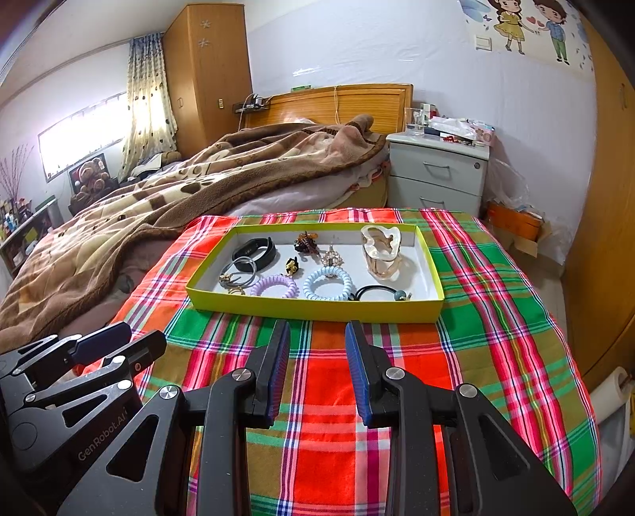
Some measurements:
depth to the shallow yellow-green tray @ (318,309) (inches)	9.0
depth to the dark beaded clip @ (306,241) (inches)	13.0
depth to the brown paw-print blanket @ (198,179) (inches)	34.4
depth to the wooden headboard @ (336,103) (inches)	49.1
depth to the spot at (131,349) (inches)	4.2
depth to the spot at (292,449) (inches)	5.6
